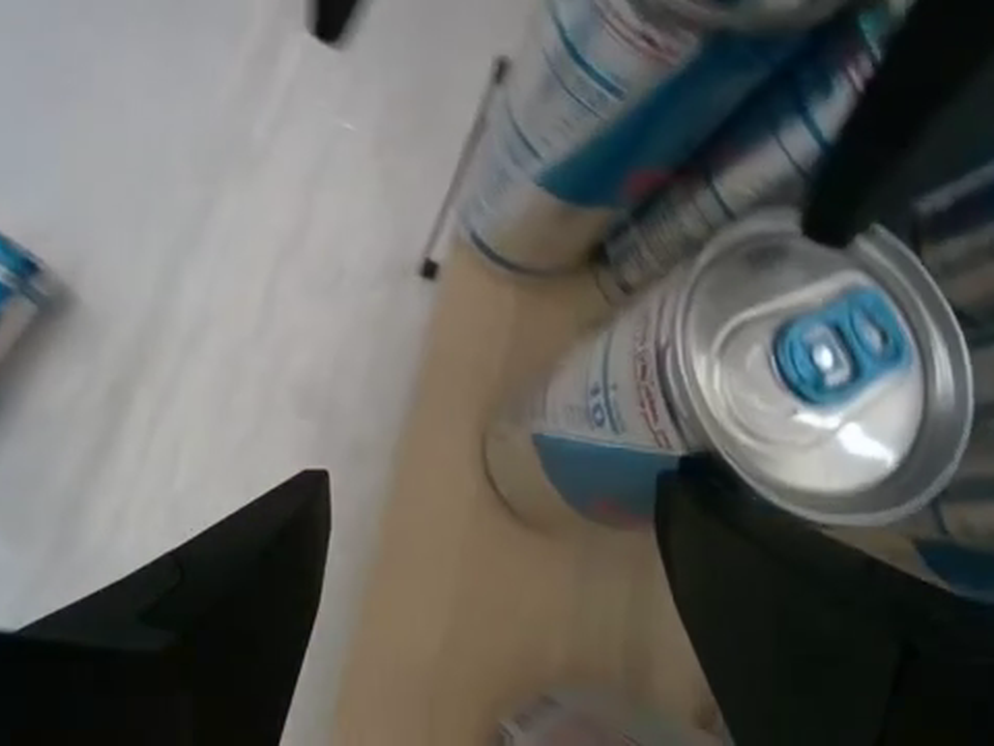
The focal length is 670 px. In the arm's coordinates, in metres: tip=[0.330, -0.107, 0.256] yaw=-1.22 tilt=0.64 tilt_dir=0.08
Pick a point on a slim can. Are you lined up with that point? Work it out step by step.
Slim can: pixel (634, 69)
Spot straight below the gripper: (398, 527)
Offset right in the image ≈ 0.029 m
Offset up in the image ≈ 0.083 m
Image right, in the arm's axes = (cos(yaw), sin(yaw)) = (cos(-1.22), sin(-1.22)) = (0.344, -0.939)
Image up, in the arm's axes = (-sin(yaw), cos(yaw)) = (0.939, 0.344)
Move = offset right * image right + offset up * image up = 0.029 * (0.344, -0.939) + 0.083 * (0.939, 0.344) = (0.088, 0.001) m
Goal = tip + move = (0.330, -0.107) + (0.088, 0.001) = (0.418, -0.106) m
Length of the move = sqrt(0.088^2 + 0.001^2) = 0.088 m
Lined up (within 0.02 m)? 0.088 >= 0.02, so no
